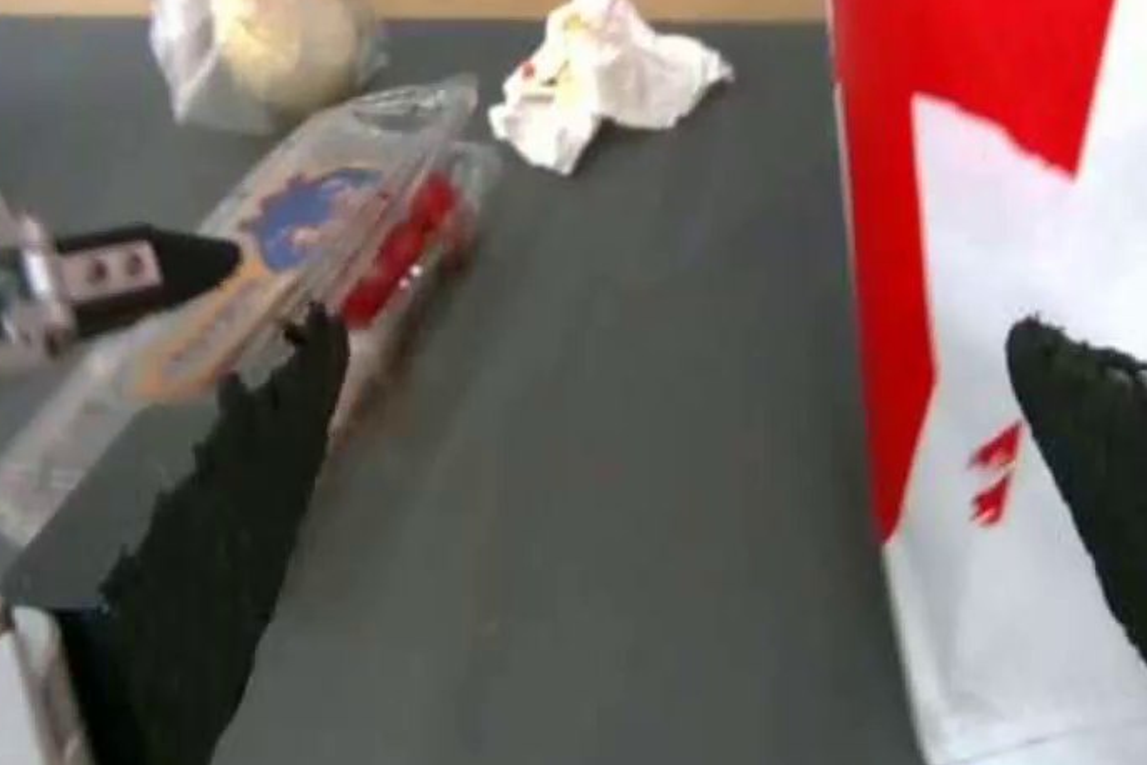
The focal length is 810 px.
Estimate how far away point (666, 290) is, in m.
0.354
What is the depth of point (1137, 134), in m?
0.136
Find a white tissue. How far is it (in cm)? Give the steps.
Pixel: (601, 65)
Endpoints: (550, 168), (649, 27)
Size in pixels = √((649 − 550)² + (168 − 27)²) = 172 px
True size ≈ 9.6 cm
Depth = focal length × true size / size in pixels = 810 × 9.6 / 172 = 45.2 cm
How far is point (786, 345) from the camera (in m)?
0.328
